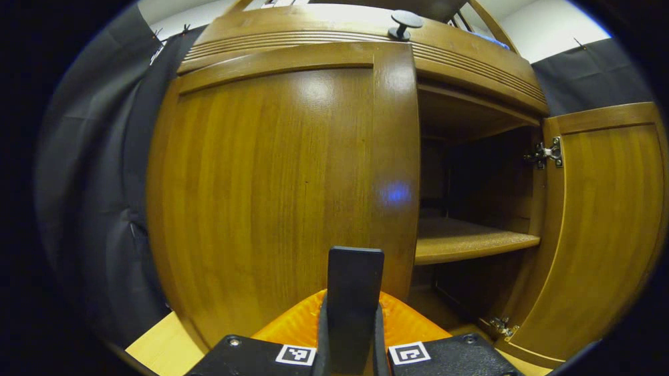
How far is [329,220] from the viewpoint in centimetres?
14.8

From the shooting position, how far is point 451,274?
0.48 metres

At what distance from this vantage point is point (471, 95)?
20.6 cm

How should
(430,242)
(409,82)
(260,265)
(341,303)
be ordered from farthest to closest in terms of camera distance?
(430,242) > (260,265) > (409,82) > (341,303)

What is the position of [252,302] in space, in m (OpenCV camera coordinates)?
(-0.079, 0.120, 0.161)

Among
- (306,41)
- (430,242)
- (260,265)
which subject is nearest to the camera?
(260,265)

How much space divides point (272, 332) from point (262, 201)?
4.23 inches

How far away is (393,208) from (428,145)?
1.567 ft

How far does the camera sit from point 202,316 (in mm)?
173

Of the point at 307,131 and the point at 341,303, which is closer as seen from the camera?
the point at 341,303

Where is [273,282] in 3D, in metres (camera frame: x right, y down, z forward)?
(-0.052, 0.088, 0.157)

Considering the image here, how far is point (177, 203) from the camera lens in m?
0.18

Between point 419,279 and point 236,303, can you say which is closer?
point 236,303

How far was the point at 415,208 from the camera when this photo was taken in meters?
0.14

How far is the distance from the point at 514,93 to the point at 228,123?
35.9 cm

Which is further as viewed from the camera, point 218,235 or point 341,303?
point 218,235

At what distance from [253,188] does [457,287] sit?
0.56 m

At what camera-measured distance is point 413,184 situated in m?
0.14

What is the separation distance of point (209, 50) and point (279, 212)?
0.837 feet

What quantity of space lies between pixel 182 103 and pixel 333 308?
0.27 m

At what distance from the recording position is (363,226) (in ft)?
0.47

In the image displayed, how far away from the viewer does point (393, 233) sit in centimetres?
14.0

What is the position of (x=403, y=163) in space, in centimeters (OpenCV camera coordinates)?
(4.7, -1.9, 14.0)
